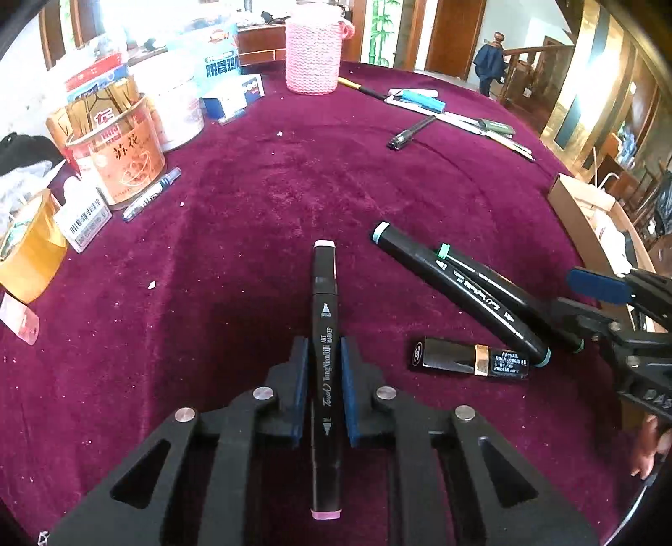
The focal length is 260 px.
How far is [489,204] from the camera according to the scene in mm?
199

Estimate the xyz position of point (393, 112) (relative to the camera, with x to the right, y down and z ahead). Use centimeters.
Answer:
(9.5, -21.9, 28.8)

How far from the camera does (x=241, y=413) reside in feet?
0.223

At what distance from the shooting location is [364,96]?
1.024 ft

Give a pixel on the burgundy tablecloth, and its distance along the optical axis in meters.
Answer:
(294, 177), 0.196 meters

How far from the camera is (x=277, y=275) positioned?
0.149 meters

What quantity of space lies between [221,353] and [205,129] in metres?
0.256

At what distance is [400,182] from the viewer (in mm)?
201

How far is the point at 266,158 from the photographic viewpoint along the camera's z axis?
0.687 ft

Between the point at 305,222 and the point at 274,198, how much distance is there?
34 millimetres

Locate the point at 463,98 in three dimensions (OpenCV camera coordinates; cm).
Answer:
(29.2, -37.0, 38.5)

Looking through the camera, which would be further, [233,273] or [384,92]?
[384,92]

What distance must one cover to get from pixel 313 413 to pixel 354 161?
7.82 inches

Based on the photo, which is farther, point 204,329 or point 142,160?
point 142,160

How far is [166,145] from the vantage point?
0.212 metres

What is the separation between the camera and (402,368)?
12.4cm

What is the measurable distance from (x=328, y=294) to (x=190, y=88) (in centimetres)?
25.5

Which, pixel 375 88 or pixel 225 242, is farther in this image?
pixel 375 88
